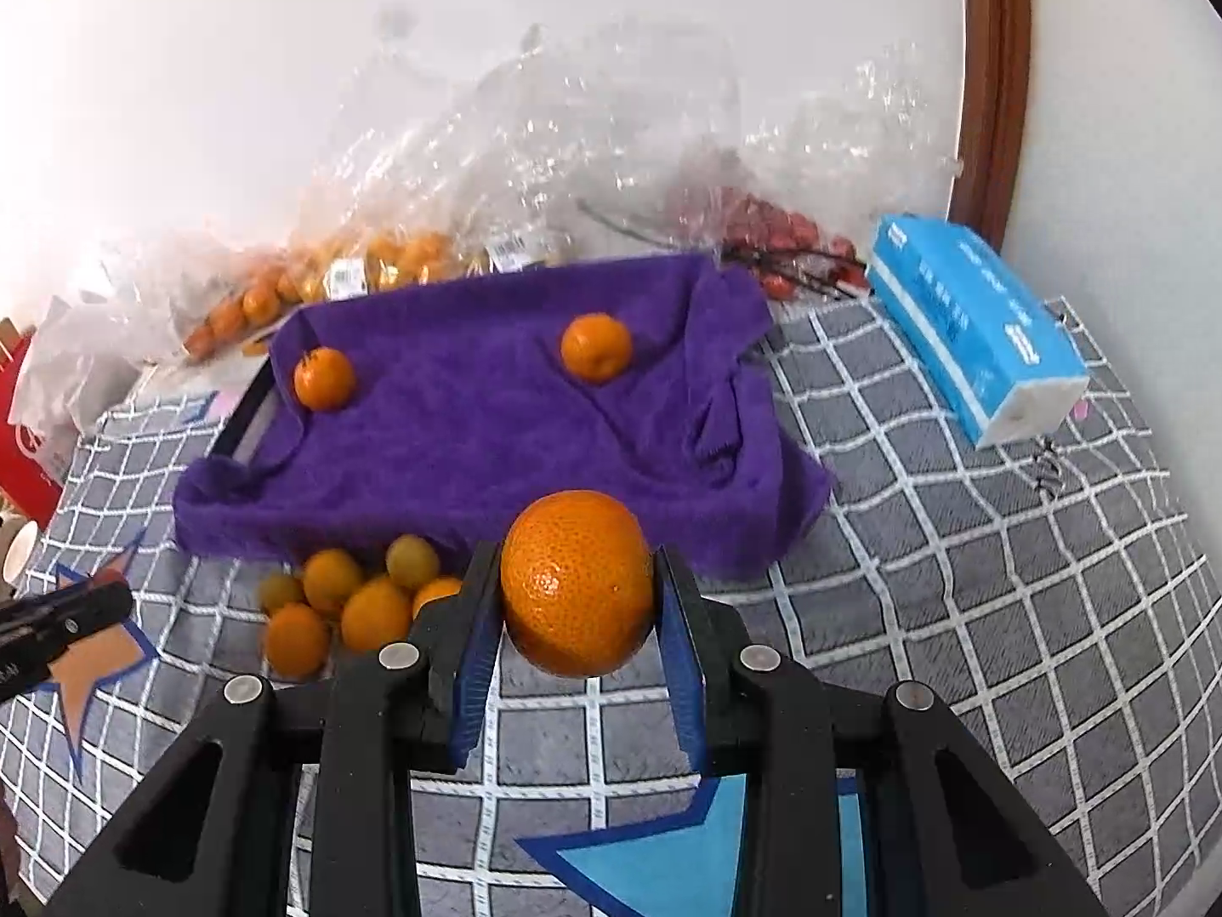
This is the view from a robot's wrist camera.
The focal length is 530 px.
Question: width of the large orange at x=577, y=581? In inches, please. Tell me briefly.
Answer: Edge to edge, the large orange at x=577, y=581 spans 1.2 inches.

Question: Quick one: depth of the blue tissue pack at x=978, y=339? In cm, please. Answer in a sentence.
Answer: The distance from the camera to the blue tissue pack at x=978, y=339 is 21.6 centimetres.

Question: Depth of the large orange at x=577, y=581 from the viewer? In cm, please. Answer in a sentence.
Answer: The camera is separated from the large orange at x=577, y=581 by 9.5 centimetres.

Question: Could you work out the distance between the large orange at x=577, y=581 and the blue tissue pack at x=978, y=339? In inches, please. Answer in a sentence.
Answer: The distance separating the large orange at x=577, y=581 and the blue tissue pack at x=978, y=339 is roughly 10.0 inches.

